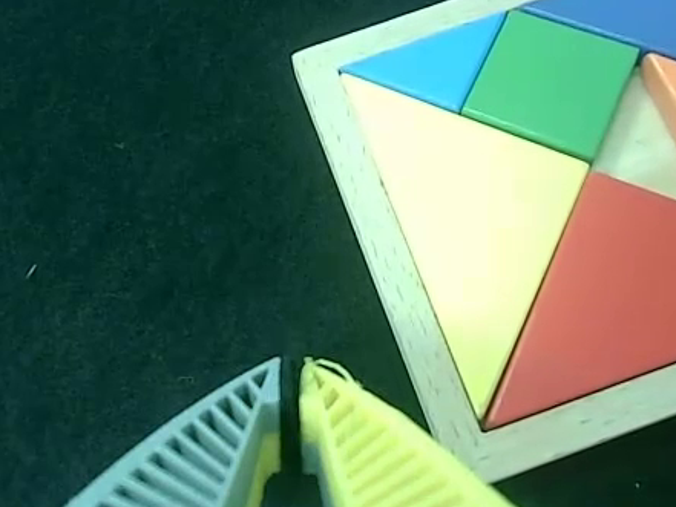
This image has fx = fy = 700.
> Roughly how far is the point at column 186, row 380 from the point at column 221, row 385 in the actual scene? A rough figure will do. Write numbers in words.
nine millimetres
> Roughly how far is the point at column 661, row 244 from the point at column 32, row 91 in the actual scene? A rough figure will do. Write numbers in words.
one hundred seventy-four millimetres
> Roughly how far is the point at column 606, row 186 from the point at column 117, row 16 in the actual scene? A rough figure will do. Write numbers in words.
one hundred forty-seven millimetres
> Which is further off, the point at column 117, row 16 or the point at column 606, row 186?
the point at column 117, row 16
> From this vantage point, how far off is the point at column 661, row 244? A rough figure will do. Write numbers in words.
one hundred seventy-two millimetres
